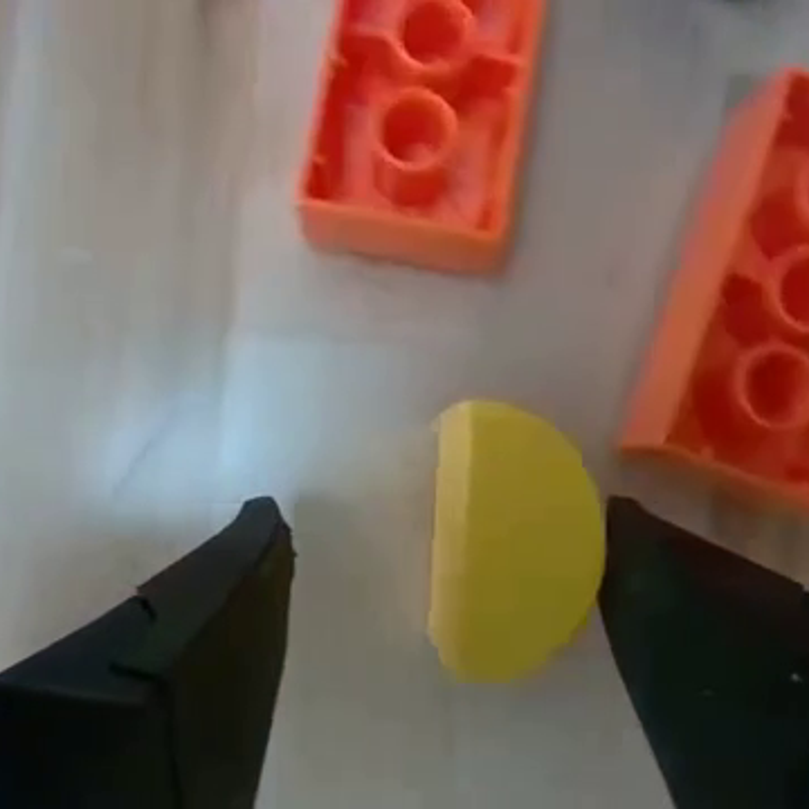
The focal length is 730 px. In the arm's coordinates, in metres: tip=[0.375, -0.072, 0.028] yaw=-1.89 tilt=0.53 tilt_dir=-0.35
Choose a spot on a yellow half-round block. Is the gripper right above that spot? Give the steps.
Yellow half-round block: pixel (517, 547)
Spot straight below the gripper: (440, 537)
Gap right in the image ≈ 0.010 m
Gap up in the image ≈ -0.001 m
Image right, in the arm's axes = (cos(yaw), sin(yaw)) = (cos(-1.89), sin(-1.89)) = (-0.314, -0.949)
Image up, in the arm's axes = (-sin(yaw), cos(yaw)) = (0.949, -0.314)
Move = gap right × image right + gap up × image up = 0.010 × (-0.314, -0.949) + (-0.001) × (0.949, -0.314) = (-0.004, -0.009) m
New position = tip + move = (0.375, -0.072) + (-0.004, -0.009) = (0.371, -0.081) m
Distance to move = √((-0.004)² + (-0.009)²) = 0.010 m
Lined up (within 0.02 m)? 0.010 < 0.02, so yes
